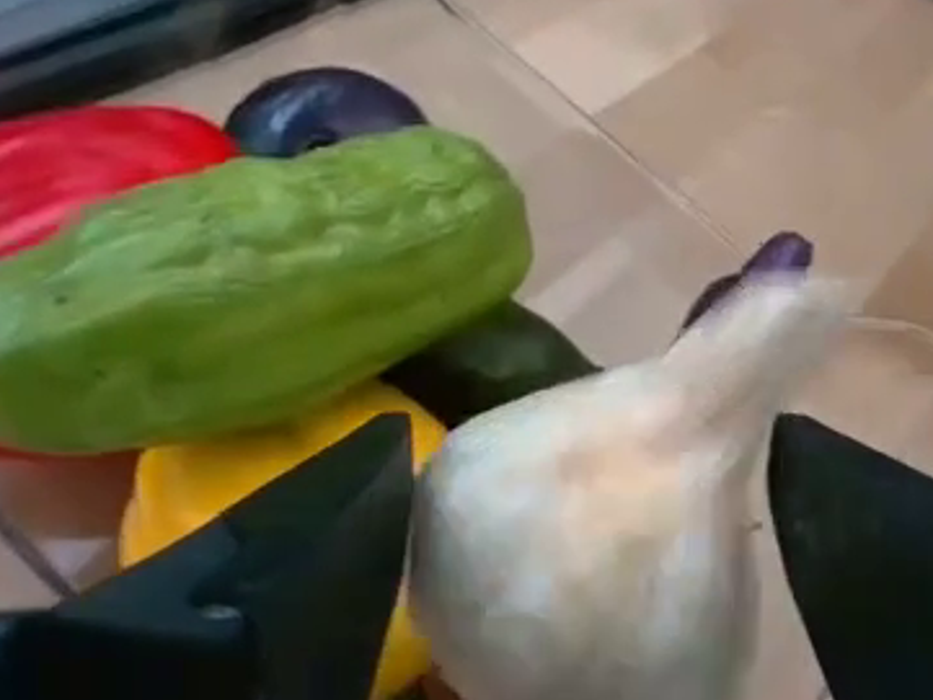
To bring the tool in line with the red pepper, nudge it left.
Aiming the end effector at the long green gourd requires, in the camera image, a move up.
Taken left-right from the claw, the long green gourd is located 59 millimeters to the left.
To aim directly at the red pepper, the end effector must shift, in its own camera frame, up.
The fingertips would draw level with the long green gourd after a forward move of 25 millimeters.
